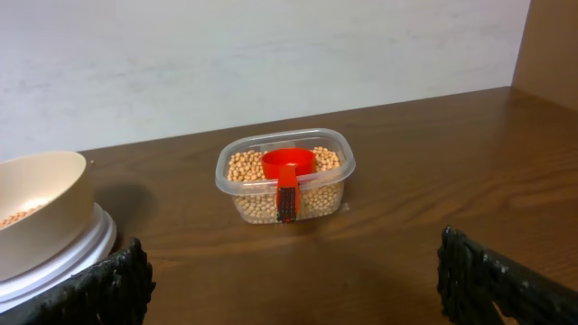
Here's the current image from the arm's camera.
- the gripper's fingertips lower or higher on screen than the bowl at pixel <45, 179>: lower
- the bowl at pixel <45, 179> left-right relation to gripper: left
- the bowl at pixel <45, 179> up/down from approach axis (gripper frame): 10.0 cm down
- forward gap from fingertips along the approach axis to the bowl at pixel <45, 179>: 24.6 cm
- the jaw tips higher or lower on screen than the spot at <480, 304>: higher
